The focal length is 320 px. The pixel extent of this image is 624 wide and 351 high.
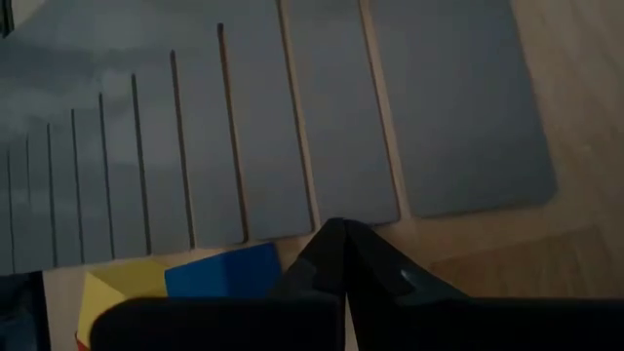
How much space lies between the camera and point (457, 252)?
0.265 ft

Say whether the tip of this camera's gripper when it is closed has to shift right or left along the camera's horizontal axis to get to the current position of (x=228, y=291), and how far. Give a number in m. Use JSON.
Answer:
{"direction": "left", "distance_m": 0.036}

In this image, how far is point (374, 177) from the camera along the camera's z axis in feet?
0.299

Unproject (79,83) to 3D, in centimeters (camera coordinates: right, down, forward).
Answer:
(-11.9, -4.8, 16.0)

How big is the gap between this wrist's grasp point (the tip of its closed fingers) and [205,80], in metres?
0.077

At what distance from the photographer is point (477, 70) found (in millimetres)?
78

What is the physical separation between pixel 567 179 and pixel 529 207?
0.011 meters

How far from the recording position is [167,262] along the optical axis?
0.427 ft

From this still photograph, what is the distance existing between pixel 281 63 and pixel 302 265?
6.9 centimetres

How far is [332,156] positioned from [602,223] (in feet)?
0.226

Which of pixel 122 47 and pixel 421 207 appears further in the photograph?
pixel 122 47

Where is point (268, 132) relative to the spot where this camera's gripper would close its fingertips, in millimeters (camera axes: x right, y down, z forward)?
(-26, -34, 0)

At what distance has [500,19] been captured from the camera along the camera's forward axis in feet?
0.261

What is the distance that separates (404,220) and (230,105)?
0.074 meters

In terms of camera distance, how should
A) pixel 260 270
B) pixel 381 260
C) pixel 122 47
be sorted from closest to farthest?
pixel 381 260 < pixel 260 270 < pixel 122 47

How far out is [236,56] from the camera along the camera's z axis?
0.377ft

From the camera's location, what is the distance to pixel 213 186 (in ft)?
0.394

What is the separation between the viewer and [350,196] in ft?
0.312

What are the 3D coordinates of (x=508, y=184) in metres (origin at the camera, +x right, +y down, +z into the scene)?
(0.047, 0.002, 0.076)

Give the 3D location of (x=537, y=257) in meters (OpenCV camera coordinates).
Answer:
(0.058, 0.021, 0.080)

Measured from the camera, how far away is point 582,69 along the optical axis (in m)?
0.076

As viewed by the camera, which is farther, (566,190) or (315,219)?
(315,219)

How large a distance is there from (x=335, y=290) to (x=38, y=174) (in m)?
0.202

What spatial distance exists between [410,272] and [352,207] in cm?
3.1

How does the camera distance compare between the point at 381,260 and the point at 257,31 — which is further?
the point at 257,31

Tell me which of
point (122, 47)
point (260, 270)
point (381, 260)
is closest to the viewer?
point (381, 260)

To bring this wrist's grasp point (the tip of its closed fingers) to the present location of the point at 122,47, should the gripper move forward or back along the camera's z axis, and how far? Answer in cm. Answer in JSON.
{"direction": "forward", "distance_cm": 3.4}
